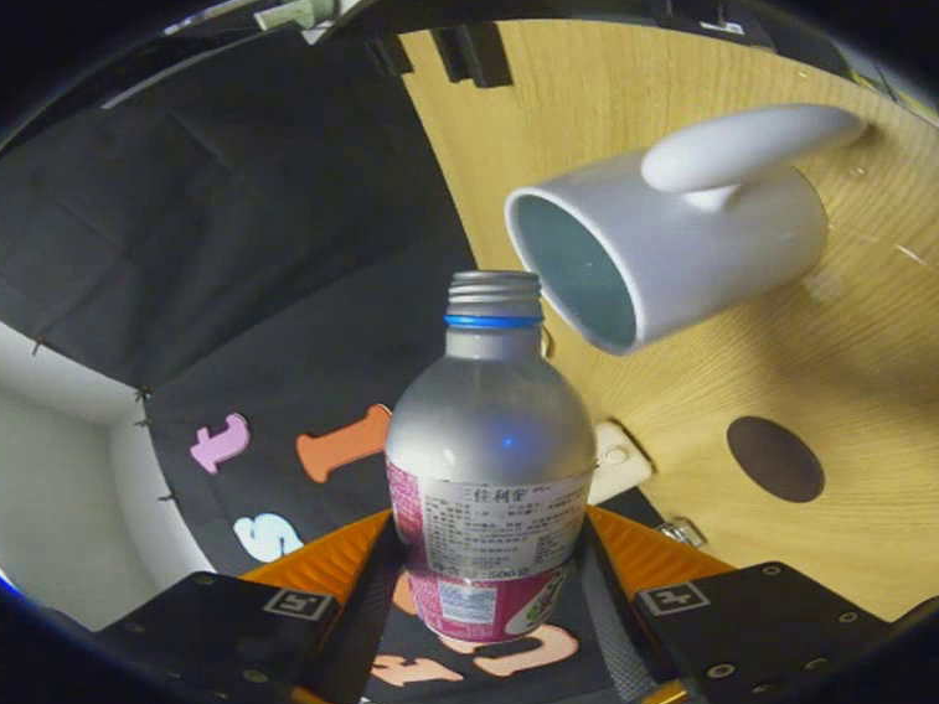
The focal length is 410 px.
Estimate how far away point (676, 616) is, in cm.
6.0
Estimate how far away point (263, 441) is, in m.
0.961
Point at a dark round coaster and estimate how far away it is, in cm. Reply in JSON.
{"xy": [775, 459], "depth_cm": 20.9}
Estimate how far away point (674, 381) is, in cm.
30.0
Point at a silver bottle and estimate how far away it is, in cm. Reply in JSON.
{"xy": [489, 455], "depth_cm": 9.8}
